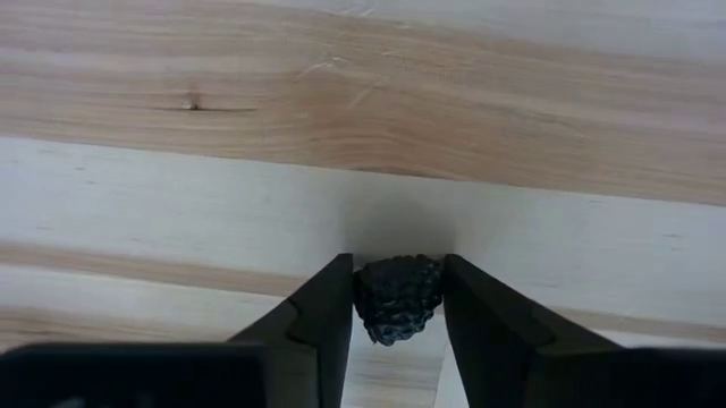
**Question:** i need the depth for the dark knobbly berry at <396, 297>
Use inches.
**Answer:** 3.8

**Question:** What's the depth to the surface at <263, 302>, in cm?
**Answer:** 11.9

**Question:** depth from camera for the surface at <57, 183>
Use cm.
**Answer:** 10.8

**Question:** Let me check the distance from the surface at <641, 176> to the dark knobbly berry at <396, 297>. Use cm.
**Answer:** 7.4

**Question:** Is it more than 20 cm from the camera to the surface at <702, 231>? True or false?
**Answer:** False

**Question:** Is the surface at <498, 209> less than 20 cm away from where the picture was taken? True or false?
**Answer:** True

